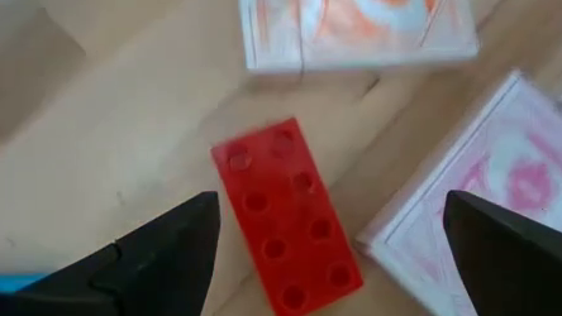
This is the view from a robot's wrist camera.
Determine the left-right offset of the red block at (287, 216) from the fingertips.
From here, 15 mm left.
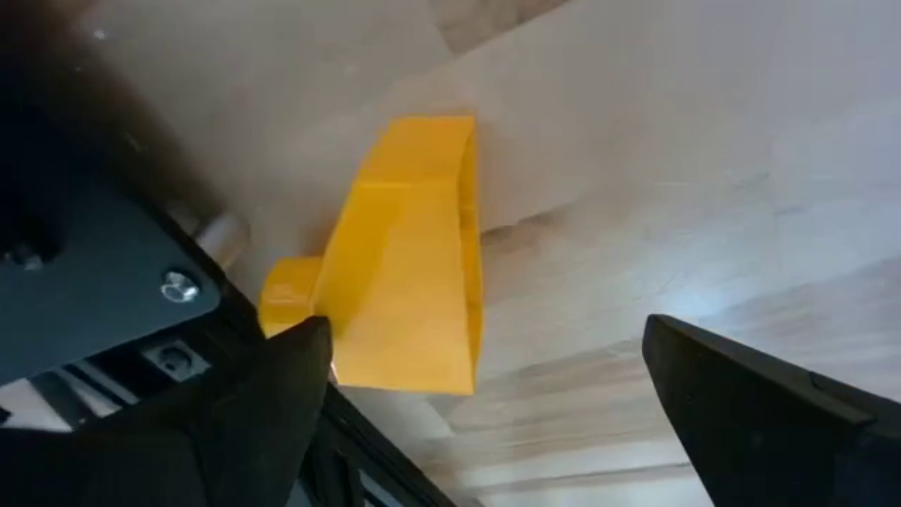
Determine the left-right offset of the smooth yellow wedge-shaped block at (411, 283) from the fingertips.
From here, 19 mm left.
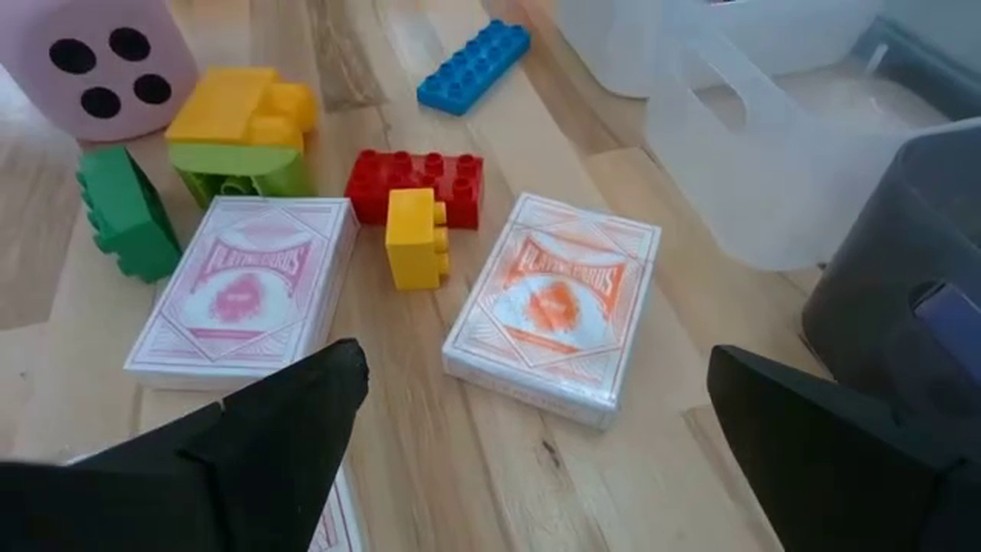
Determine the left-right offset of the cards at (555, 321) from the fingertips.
From here, 14 mm right.
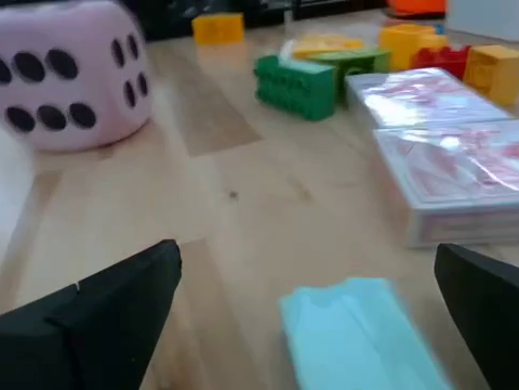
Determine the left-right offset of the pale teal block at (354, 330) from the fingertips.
From here, 11 mm right.
